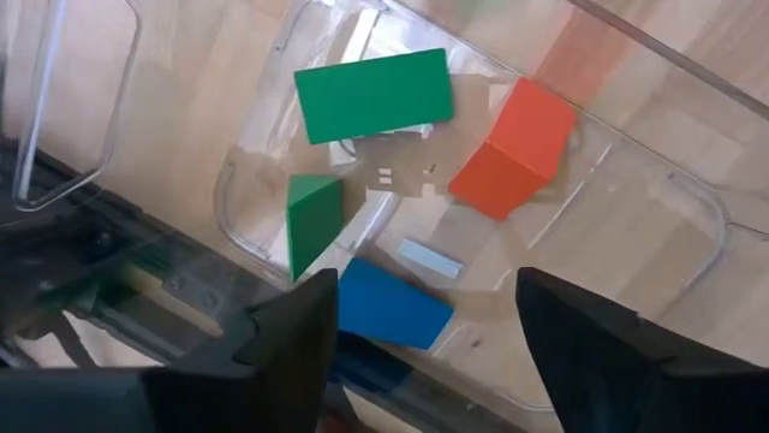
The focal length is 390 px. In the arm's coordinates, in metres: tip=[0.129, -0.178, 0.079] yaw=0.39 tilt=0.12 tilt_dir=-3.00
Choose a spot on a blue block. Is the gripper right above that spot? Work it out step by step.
Blue block: pixel (391, 313)
Going straight down, the gripper lands at: (430, 200)
Error right in the image: about -0.019 m
Error up in the image: about -0.061 m
Image right, in the arm's axes = (cos(yaw), sin(yaw)) = (cos(0.39), sin(0.39)) = (0.925, 0.380)
Image up, in the arm's axes = (-sin(yaw), cos(yaw)) = (-0.380, 0.925)
Move = error right * image right + error up * image up = -0.019 * (0.925, 0.380) + (-0.061) * (-0.380, 0.925) = (0.006, -0.064) m
Goal = tip + move = (0.129, -0.178) + (0.006, -0.064) = (0.135, -0.242) m
Distance to move = sqrt(0.006^2 + (-0.064)^2) = 0.064 m
Lined up (within 0.02 m)? 0.064 >= 0.02, so no
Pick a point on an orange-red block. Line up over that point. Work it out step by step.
Orange-red block: pixel (511, 167)
Going straight down, the gripper lands at: (430, 200)
Error right in the image: about 0.032 m
Error up in the image: about 0.023 m
Image right, in the arm's axes = (cos(yaw), sin(yaw)) = (cos(0.39), sin(0.39)) = (0.925, 0.380)
Image up, in the arm's axes = (-sin(yaw), cos(yaw)) = (-0.380, 0.925)
Move = error right * image right + error up * image up = 0.032 * (0.925, 0.380) + 0.023 * (-0.380, 0.925) = (0.021, 0.033) m
Goal = tip + move = (0.129, -0.178) + (0.021, 0.033) = (0.150, -0.145) m
Distance to move = sqrt(0.021^2 + 0.033^2) = 0.039 m
Lined up before moving (within 0.02 m)? 0.039 >= 0.02, so no
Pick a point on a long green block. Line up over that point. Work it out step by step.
Long green block: pixel (373, 96)
Going straight down, the gripper lands at: (430, 200)
Error right in the image: about -0.026 m
Error up in the image: about 0.051 m
Image right, in the arm's axes = (cos(yaw), sin(yaw)) = (cos(0.39), sin(0.39)) = (0.925, 0.380)
Image up, in the arm's axes = (-sin(yaw), cos(yaw)) = (-0.380, 0.925)
Move = error right * image right + error up * image up = -0.026 * (0.925, 0.380) + 0.051 * (-0.380, 0.925) = (-0.043, 0.037) m
Goal = tip + move = (0.129, -0.178) + (-0.043, 0.037) = (0.086, -0.141) m
Distance to move = sqrt((-0.043)^2 + 0.037^2) = 0.057 m
Lined up before moving (within 0.02 m)? 0.057 >= 0.02, so no
